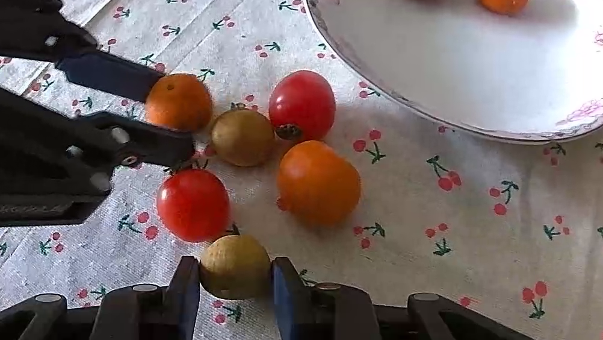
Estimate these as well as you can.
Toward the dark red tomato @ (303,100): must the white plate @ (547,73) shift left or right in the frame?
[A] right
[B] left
[B] left
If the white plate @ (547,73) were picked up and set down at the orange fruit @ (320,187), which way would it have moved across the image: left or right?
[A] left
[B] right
[A] left
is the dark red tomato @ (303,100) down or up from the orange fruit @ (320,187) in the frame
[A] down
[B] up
[B] up
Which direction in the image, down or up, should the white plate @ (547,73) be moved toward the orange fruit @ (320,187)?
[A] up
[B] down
[B] down
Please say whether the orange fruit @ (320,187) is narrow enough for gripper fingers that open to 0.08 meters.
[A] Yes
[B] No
[A] Yes
